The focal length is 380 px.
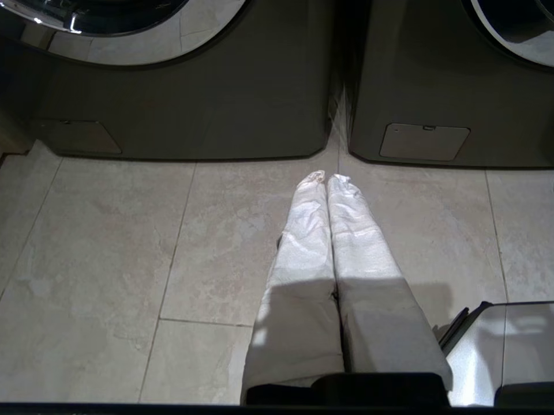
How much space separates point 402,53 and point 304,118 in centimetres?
24.2

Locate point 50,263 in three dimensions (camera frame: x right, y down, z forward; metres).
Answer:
(-0.498, 0.123, 0.838)

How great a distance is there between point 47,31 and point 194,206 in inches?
16.72

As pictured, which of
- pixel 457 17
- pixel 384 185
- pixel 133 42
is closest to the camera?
pixel 457 17

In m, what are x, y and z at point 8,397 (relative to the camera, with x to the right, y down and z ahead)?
(-0.501, 0.357, 0.711)

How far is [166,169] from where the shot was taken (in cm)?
93.8

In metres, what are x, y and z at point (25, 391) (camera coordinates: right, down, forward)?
(-0.471, 0.346, 0.710)

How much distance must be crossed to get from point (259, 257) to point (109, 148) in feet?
1.457

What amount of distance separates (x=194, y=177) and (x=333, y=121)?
1.232 feet

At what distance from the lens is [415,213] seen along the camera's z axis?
2.683ft

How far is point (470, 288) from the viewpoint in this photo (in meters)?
0.729

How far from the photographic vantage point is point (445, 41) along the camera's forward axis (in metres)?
0.565

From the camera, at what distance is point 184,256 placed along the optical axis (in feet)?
2.682

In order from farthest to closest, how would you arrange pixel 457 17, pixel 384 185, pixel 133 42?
pixel 384 185 → pixel 133 42 → pixel 457 17

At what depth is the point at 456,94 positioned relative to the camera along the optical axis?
65.5 cm

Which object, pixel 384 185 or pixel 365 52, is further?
pixel 384 185

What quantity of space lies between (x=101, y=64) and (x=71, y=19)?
3.12 inches

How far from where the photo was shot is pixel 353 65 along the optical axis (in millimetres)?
712

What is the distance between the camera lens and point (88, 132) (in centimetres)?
84.7

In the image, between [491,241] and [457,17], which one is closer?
[457,17]

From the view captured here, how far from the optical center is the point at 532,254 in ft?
2.458

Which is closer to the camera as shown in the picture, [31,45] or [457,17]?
[457,17]

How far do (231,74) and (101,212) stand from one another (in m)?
0.468
